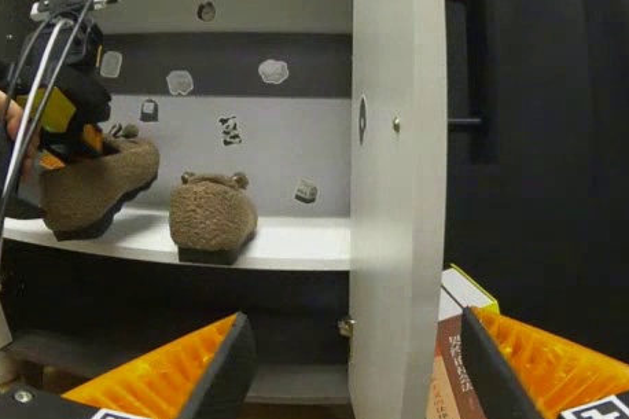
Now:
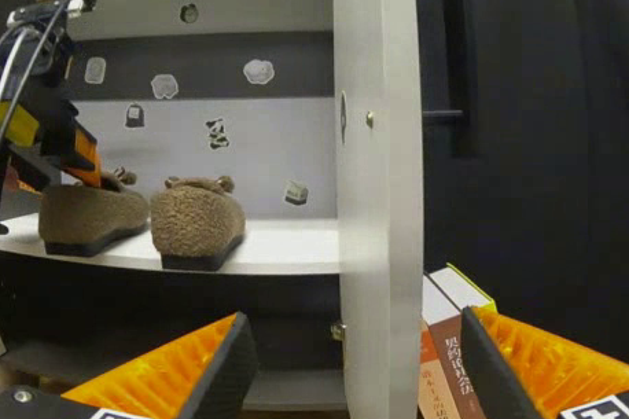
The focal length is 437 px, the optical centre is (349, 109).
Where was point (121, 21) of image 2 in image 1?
[138, 16]
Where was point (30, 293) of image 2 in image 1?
[39, 284]
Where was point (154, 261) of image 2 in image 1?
[171, 254]
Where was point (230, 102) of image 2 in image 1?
[243, 100]
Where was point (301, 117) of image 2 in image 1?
[313, 117]
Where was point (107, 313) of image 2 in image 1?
[117, 306]
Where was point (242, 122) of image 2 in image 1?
[255, 120]
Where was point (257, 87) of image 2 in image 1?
[271, 86]
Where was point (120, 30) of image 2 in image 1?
[137, 26]
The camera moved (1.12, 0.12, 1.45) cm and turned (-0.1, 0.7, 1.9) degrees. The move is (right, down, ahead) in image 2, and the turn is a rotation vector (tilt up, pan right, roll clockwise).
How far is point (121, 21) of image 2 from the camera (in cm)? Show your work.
Same point in image 1: (138, 16)
Lens distortion: too large to triangulate
Depth by eye ~ 69.6 cm
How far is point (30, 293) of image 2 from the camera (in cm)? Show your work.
Same point in image 1: (39, 284)
Lens distortion: too large to triangulate
Depth by eye ~ 49.1 cm
